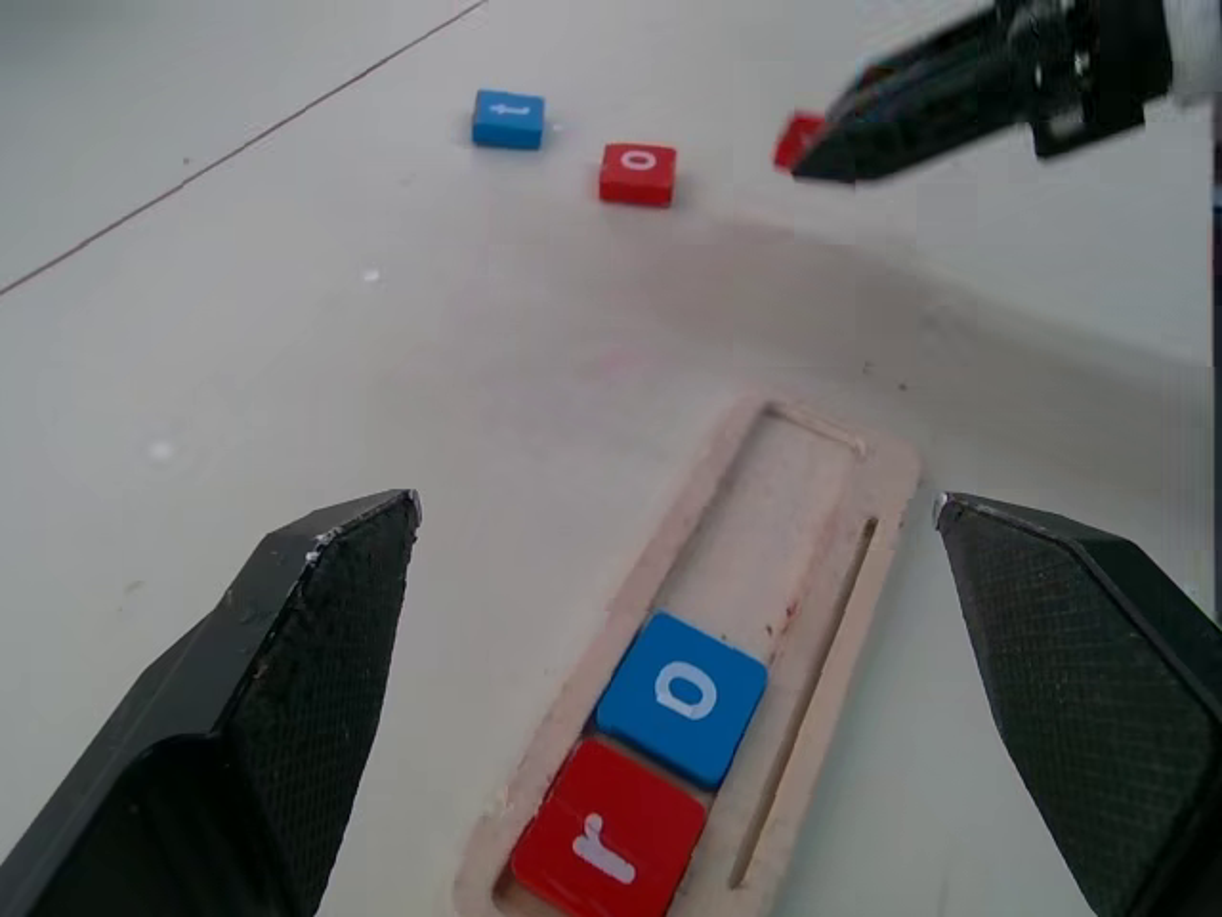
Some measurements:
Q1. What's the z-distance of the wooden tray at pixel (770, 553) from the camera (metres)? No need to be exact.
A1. 0.21

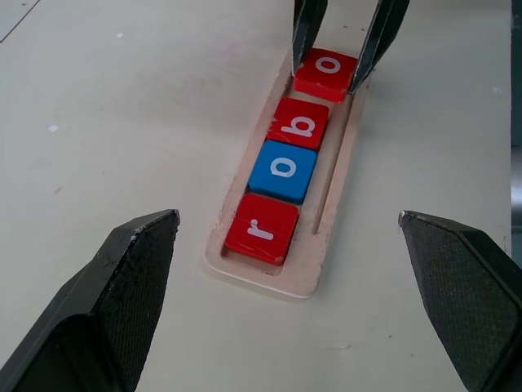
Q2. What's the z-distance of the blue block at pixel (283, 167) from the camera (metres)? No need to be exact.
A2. 0.18

